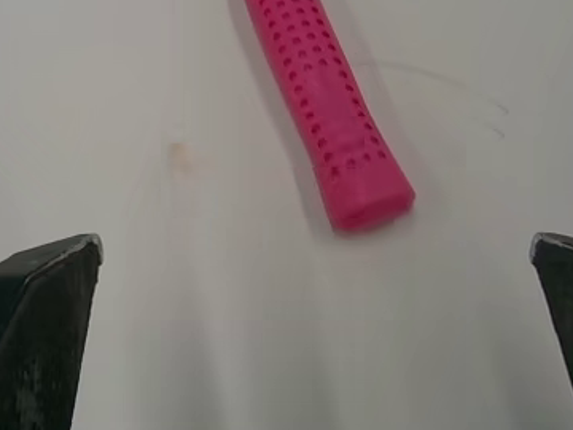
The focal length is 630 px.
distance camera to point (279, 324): 0.168 metres
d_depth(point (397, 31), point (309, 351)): 0.034 metres
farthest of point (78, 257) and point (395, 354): point (395, 354)
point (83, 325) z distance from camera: 0.093 metres
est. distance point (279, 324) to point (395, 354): 0.031 metres
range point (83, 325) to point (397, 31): 0.145 metres
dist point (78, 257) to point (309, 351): 0.088 metres
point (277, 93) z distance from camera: 0.198 metres
